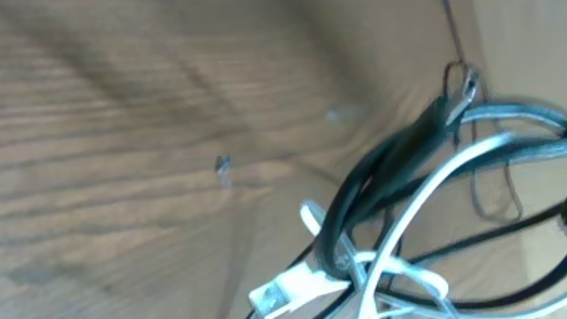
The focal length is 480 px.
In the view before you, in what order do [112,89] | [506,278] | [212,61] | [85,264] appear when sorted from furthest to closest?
[506,278]
[212,61]
[112,89]
[85,264]

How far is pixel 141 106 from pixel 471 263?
56.7cm

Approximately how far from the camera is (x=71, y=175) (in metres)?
0.270

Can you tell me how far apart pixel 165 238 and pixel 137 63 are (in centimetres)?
11.5

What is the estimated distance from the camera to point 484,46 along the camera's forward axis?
88.4cm

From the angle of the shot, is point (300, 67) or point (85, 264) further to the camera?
point (300, 67)

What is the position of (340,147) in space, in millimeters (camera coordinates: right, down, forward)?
(57, -11, 483)

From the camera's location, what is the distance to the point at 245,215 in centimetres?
36.8

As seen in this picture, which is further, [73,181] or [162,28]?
[162,28]

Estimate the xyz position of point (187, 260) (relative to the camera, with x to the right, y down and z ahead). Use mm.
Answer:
(-64, 68, 320)

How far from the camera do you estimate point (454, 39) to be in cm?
78.0

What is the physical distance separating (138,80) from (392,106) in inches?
13.70

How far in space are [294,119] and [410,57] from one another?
10.98 inches

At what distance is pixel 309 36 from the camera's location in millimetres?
469

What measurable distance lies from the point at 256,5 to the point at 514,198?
684 mm

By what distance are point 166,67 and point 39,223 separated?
0.444ft

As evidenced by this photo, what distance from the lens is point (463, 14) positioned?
82.8 cm

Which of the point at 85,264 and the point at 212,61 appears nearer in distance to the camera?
the point at 85,264

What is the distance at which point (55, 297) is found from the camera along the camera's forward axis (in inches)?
9.91

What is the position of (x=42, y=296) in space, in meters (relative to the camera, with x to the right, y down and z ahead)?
(-0.126, 0.071, 0.247)

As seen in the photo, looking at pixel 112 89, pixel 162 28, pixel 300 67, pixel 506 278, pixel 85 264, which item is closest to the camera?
pixel 85 264

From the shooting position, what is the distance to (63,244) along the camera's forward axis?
0.259 meters

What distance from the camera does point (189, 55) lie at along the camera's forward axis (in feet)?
1.147
